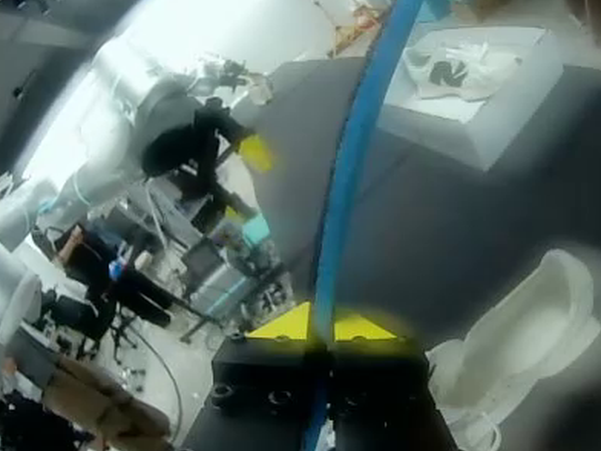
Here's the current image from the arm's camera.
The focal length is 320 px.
> Tell me if the spot at [482, 292] is nearer to the camera than 10 inches. Write 1 for yes and 0 for no.
0
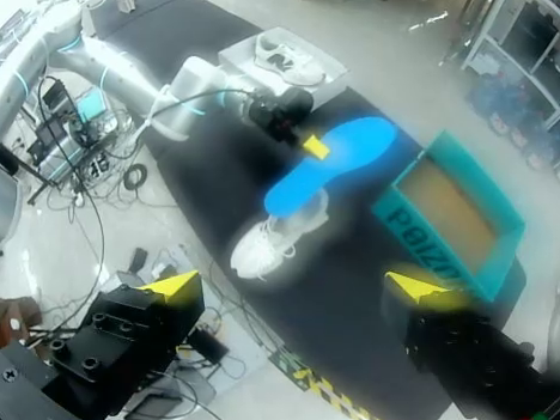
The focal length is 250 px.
> Tell me if the spot at [261, 217] is nearer to the camera than 40 inches. Write 1 for yes and 0 for no.
1
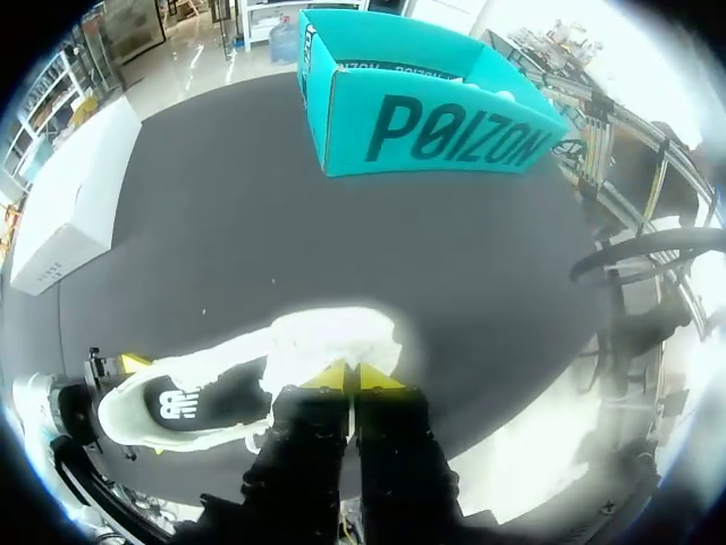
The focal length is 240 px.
> Tell me if the spot at [396, 293] is nearer to the camera than 20 inches. Write 1 for yes and 0 for no.
1
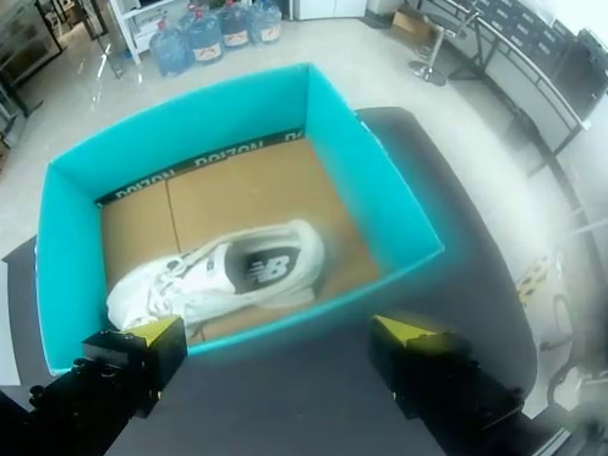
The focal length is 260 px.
> Tell me if the spot at [202, 17] is nearer to the camera than 100 inches. Write 1 for yes and 0 for no.
1
